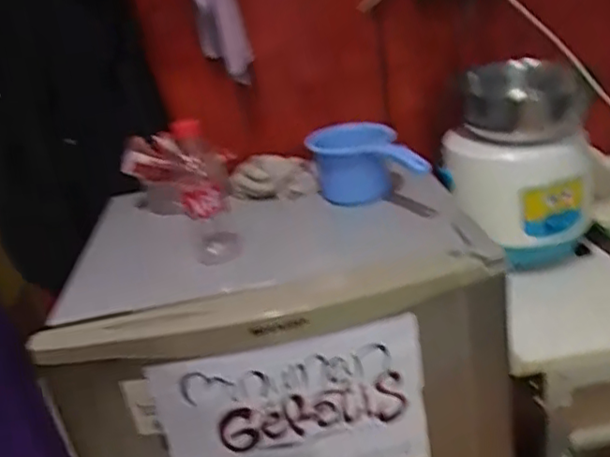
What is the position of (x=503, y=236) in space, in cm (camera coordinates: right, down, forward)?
(30.5, 1.2, 96.0)

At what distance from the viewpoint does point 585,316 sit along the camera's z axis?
90.8 cm

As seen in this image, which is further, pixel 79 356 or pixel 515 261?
pixel 515 261

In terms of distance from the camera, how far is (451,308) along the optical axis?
27.67 inches

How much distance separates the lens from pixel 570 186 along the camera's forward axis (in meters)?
0.931

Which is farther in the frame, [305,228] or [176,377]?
[305,228]

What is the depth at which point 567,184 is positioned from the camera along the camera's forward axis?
0.926 meters

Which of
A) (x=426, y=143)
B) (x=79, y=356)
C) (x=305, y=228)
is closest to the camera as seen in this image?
(x=79, y=356)

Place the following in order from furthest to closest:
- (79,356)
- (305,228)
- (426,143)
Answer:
(426,143) > (305,228) > (79,356)

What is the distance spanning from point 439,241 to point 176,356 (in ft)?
1.222

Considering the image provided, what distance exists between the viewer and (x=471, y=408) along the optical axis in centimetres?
85.0

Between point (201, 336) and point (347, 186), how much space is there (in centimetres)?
37.1

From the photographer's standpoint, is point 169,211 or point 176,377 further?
point 169,211

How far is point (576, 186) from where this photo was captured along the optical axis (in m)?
0.933

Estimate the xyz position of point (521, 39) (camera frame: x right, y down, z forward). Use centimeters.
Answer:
(35.9, -31.3, 103.6)

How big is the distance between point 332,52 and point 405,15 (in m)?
0.144

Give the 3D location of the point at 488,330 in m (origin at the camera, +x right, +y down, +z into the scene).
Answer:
(0.221, 0.122, 0.752)

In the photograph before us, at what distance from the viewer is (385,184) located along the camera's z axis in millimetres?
947

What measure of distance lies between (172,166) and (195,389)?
1.222 feet

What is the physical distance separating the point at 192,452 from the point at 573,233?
0.660 metres

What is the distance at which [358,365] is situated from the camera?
67.9cm

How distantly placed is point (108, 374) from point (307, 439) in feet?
0.768

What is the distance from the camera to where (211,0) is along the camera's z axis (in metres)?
0.888
